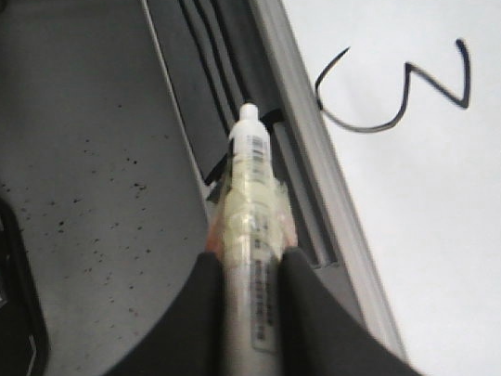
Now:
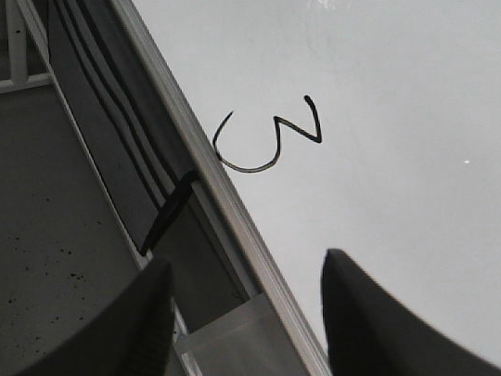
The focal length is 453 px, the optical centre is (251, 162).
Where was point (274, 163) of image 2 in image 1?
[392, 126]
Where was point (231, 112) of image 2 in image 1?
[347, 48]
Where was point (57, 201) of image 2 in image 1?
[128, 109]
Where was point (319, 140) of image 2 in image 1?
[465, 105]
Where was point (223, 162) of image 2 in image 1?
[324, 113]
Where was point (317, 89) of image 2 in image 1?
[478, 32]
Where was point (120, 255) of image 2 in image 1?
[182, 173]
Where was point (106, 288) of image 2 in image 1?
[165, 203]
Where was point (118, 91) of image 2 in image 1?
[204, 1]
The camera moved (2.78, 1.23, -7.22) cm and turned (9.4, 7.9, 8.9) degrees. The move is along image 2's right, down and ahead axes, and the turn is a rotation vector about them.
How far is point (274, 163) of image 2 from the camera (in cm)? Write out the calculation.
In image 1: (392, 126)
Lens distortion: small
With the camera's turn undone = (392, 126) rotated by (-9.4, -7.9, -8.9) degrees = (324, 184)
Shift in x = 324 - 274 = 50 px
Pixels from centre = 324 - 251 = 73 px
Depth = (focal length * move right - pixels from centre * move ahead) / shift = (453 * 2.78 - 73 * (-7.22)) / 50 = (1259.34 - (-527.06)) / 50 = 1786.4 / 50 = 35.7 cm
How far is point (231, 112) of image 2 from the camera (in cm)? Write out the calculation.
In image 1: (347, 48)
Lens distortion: small
With the camera's turn undone = (347, 48) rotated by (-9.4, -7.9, -8.9) degrees = (269, 118)
Shift in x = 269 - 231 = 38 px
Pixels from centre = 269 - 251 = 18 px
Depth = (focal length * move right - pixels from centre * move ahead) / shift = (453 * 2.78 - 18 * (-7.22)) / 38 = (1259.34 - (-129.96)) / 38 = 1389.3 / 38 = 36.6 cm
